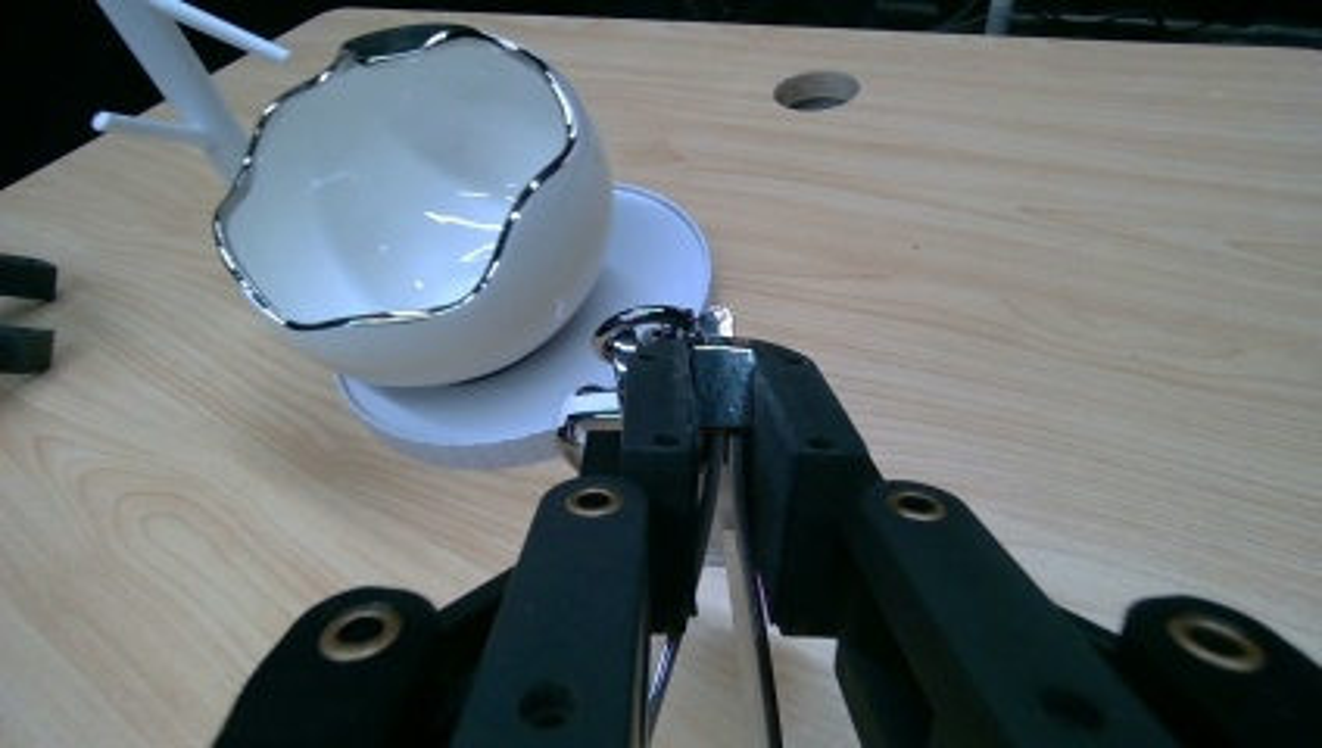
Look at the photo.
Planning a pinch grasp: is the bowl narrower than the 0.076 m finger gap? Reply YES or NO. NO
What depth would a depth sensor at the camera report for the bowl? ~0.296 m
